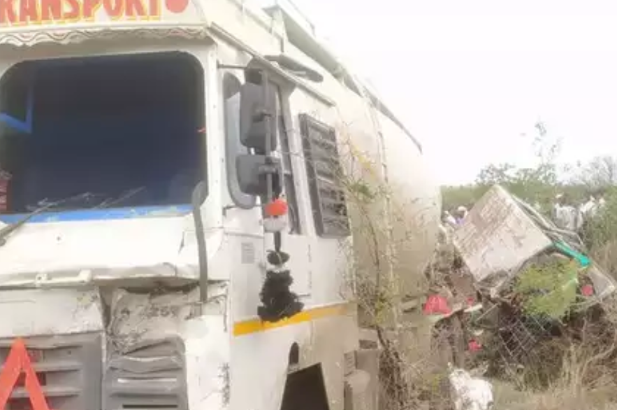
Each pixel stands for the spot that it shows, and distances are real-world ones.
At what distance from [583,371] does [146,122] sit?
6385 millimetres

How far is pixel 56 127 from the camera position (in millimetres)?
4570

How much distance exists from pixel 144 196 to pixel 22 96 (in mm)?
733

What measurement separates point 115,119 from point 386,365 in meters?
3.38

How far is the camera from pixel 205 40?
4.09 m

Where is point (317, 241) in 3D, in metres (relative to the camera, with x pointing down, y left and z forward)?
(0.22, -0.05, 5.68)

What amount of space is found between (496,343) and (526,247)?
1.17 metres

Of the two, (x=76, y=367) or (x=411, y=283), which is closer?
(x=76, y=367)

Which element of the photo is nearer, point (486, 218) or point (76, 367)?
point (76, 367)

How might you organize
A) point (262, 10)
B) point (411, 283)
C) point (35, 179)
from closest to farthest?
1. point (35, 179)
2. point (262, 10)
3. point (411, 283)

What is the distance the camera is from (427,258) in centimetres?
961

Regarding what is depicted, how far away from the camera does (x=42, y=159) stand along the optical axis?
4.50 meters

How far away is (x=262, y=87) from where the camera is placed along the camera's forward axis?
4056 millimetres

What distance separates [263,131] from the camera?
4030 mm

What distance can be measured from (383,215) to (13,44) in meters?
3.76

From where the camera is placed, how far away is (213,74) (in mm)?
4135

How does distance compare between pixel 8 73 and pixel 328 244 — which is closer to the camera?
pixel 8 73

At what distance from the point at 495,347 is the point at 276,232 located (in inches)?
272

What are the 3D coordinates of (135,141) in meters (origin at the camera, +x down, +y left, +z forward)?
(-0.31, 0.84, 4.65)

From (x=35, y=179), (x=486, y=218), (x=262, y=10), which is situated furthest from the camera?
(x=486, y=218)

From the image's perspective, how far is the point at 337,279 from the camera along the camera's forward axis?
20.1 feet

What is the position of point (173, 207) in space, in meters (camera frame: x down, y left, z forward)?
(0.01, 0.58, 4.08)

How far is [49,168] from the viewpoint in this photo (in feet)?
14.8
